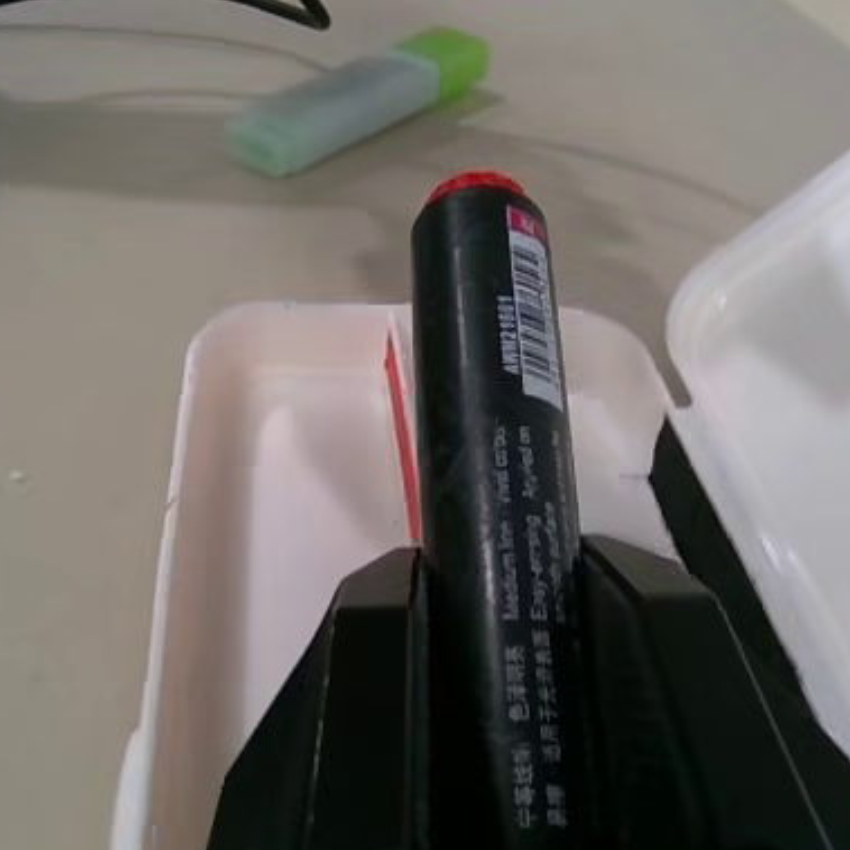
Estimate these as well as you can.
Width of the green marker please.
2.4 centimetres
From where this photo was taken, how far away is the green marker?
The green marker sits about 25.9 centimetres away.
